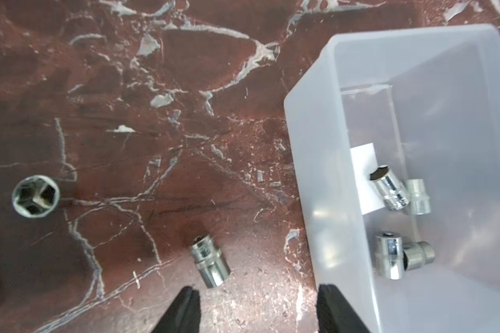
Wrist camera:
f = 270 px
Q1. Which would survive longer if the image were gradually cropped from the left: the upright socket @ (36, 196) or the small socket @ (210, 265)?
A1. the small socket

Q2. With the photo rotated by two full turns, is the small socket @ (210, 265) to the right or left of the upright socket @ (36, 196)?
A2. right

